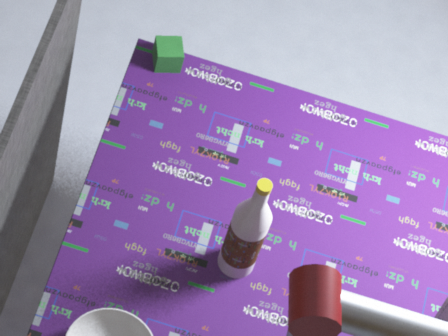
> How far does the surface at <239, 88> lie from the point of view of this shot?
roughly 3.34 m
> what is distance of the cube near <168, 54> to the camera
roughly 3.28 m
> If you measured from the camera, would the surface at <441, 310> or the surface at <15, 22> be closer?
the surface at <441, 310>
> From this vantage point, how far off is the bottle near <246, 232>?
roughly 2.92 m
> Estimate the distance between the camera and the surface at <173, 52>.
roughly 3.28 m
> What's the z-distance of the surface at <130, 232> from the camera?
roughly 3.08 m
> Work out how far the surface at <135, 329> is from the camera's viewpoint.
roughly 2.93 m
